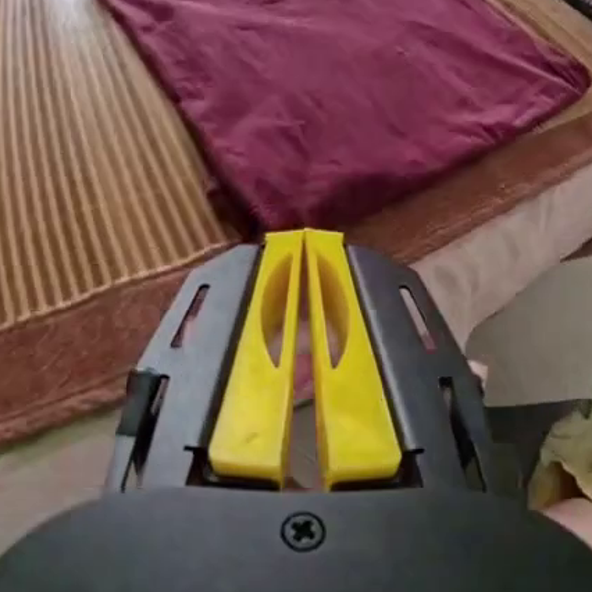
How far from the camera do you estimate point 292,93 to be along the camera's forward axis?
454 mm

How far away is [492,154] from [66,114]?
601 mm

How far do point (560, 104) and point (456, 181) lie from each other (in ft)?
1.293

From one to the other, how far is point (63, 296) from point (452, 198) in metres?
0.466

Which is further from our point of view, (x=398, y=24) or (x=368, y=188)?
(x=398, y=24)

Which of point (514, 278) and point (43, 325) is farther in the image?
point (514, 278)

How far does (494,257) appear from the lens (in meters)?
0.513

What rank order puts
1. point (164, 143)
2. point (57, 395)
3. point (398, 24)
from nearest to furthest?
1. point (57, 395)
2. point (164, 143)
3. point (398, 24)

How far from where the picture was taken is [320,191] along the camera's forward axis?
1.272ft

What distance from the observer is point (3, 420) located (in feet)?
0.943

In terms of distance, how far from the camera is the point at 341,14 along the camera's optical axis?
1.829 feet

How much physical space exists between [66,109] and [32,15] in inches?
10.55

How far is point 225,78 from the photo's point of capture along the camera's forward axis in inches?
17.55

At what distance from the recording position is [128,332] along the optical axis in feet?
1.120

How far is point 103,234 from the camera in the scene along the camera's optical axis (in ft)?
1.215

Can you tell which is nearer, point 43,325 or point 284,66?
point 43,325

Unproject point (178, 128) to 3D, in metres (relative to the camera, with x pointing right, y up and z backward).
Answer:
(-0.145, 0.200, -0.435)

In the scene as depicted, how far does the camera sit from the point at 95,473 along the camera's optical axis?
32.5cm

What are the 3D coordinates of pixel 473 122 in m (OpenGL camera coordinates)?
(0.265, 0.249, -0.506)

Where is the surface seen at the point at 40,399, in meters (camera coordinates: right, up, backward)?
(-0.224, -0.099, -0.303)

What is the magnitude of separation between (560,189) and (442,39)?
350 millimetres

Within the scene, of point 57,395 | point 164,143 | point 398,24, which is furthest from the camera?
point 398,24

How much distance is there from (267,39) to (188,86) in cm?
16.1
